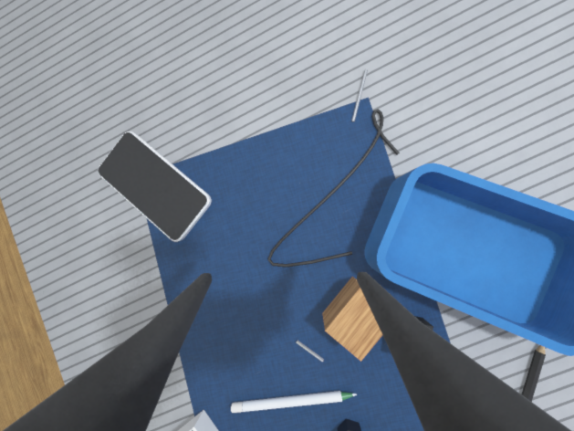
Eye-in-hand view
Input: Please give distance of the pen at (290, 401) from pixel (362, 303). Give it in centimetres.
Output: 14.7 cm
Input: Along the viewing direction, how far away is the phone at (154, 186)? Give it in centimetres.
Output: 26.0 cm
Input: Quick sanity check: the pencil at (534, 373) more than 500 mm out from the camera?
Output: nope
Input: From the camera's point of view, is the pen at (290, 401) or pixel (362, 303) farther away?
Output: the pen at (290, 401)
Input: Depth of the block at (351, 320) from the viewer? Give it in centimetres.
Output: 19.7 cm
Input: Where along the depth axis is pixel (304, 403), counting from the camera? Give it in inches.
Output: 9.0 in
